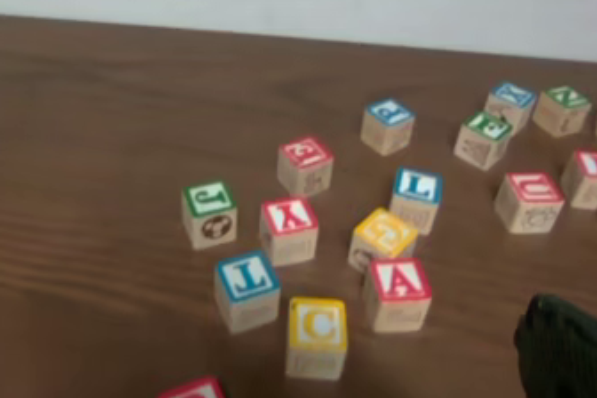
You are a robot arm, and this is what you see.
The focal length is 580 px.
Compute the distance between the fingertips and the blue-lettered wooden cube at (246, 285). Measure in m.
0.237

